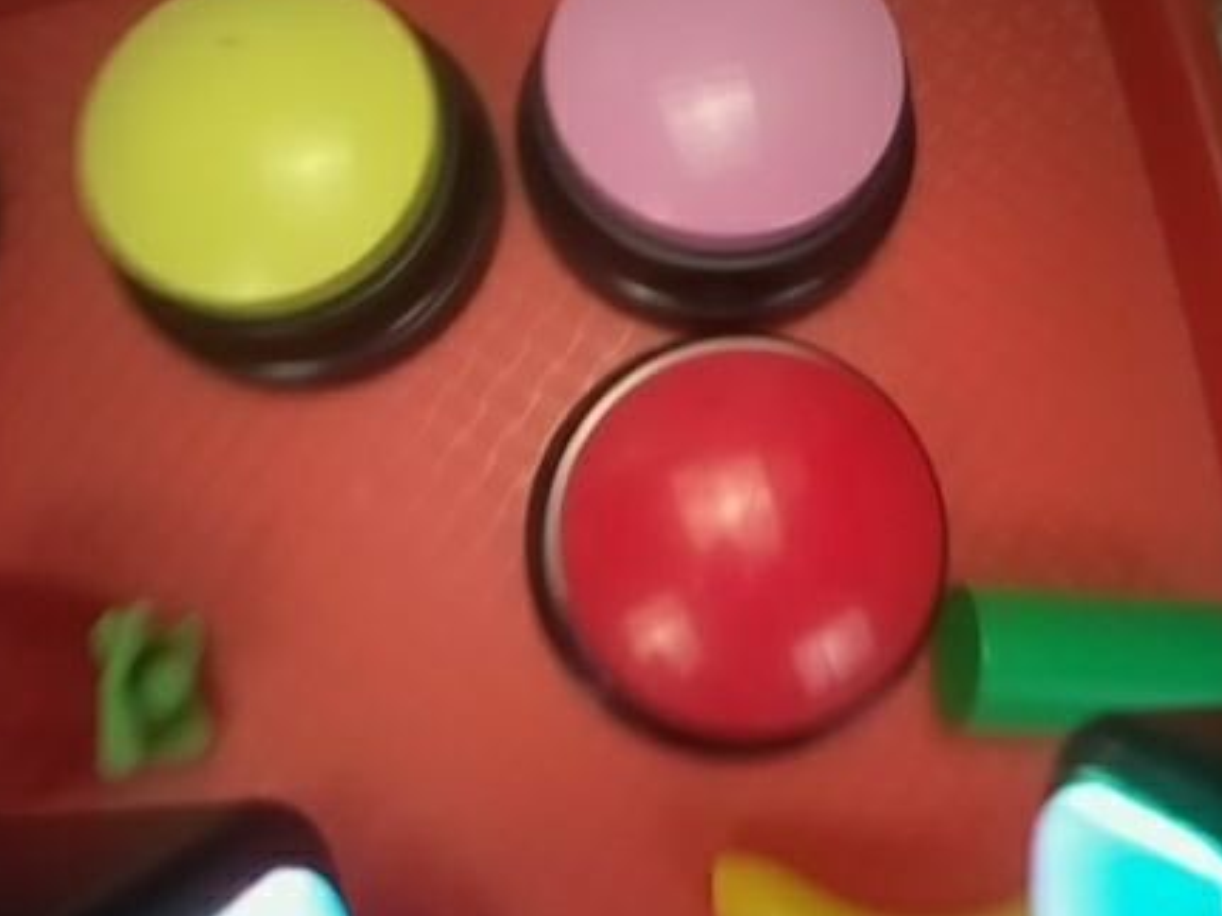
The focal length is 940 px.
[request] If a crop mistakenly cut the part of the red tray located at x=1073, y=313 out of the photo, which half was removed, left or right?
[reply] Right
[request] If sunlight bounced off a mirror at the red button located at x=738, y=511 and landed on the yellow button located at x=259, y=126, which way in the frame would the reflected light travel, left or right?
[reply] Left
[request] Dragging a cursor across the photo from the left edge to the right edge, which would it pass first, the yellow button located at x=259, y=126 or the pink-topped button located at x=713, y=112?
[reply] The yellow button
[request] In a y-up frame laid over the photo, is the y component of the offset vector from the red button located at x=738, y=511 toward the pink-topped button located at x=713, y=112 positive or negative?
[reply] Positive
